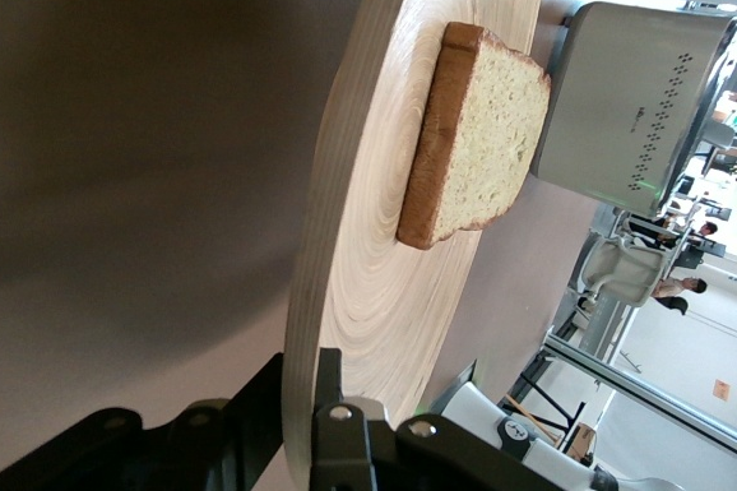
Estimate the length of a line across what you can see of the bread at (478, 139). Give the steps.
Actual span ≈ 8.3 cm
Edges: (457, 228), (502, 42)
Span in the image = sqrt((502 - 457)^2 + (228 - 42)^2) = 191 px
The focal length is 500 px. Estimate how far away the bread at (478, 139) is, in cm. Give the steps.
Depth = focal length * actual span / span in the image = 500 * 8.3 / 191 = 21.7 cm
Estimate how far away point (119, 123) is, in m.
0.238
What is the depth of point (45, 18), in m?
0.200
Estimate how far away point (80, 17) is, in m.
0.210
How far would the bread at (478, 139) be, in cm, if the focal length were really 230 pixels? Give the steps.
Depth = focal length * actual span / span in the image = 230 * 8.3 / 191 = 10.0 cm
